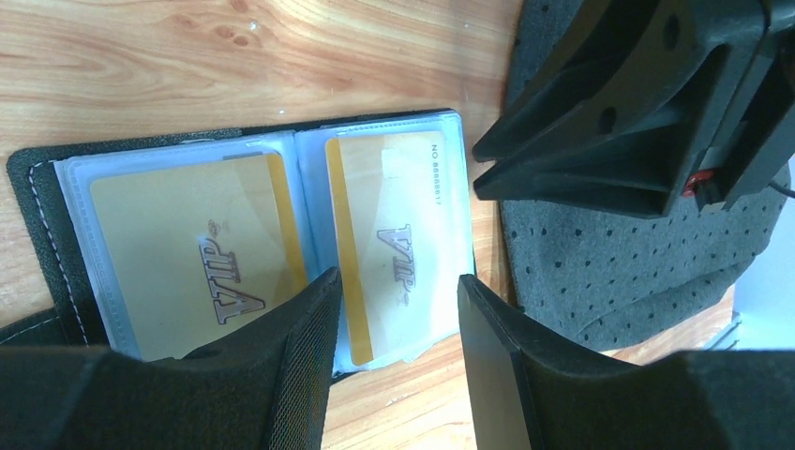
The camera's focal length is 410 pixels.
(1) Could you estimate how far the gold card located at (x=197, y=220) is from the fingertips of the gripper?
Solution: 7.1 cm
